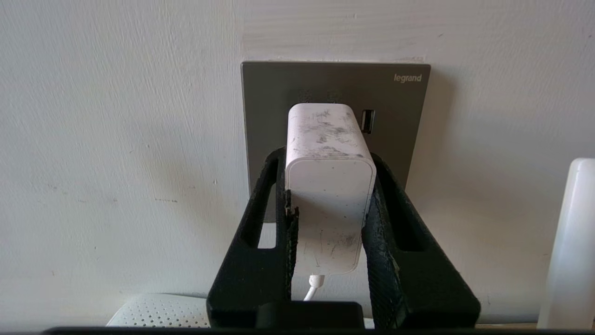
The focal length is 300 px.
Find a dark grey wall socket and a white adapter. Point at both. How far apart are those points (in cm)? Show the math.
Dark grey wall socket: at (395, 121), depth ≈ 15.5 cm
White adapter: at (330, 186), depth ≈ 10.3 cm
Gap across the image ≈ 5.0 cm
Depth gap = 15.5 - 10.3 = 5.2 cm
Total distance = √(gap across the image² + depth gap²) = √(5.0² + 5.2²) = 7.2 cm
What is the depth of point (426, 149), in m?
0.170
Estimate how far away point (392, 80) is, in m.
0.147
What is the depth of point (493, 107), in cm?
16.0
